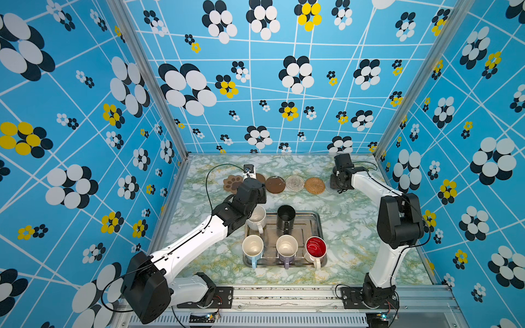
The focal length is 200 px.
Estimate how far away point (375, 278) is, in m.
0.641
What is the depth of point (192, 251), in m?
0.463
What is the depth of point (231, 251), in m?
0.869
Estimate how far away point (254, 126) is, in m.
1.125
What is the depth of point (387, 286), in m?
0.634
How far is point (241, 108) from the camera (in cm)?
103.6
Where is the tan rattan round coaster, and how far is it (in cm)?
(314, 185), 108.0 cm
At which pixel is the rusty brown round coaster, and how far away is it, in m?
(275, 184), 1.089 m
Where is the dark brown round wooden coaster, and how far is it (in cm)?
(260, 178), 111.3 cm
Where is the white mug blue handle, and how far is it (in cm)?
(253, 246), 86.1 cm
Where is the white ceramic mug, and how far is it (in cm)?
(258, 217), 95.0 cm
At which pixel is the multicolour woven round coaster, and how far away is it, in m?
(294, 183), 1.085 m
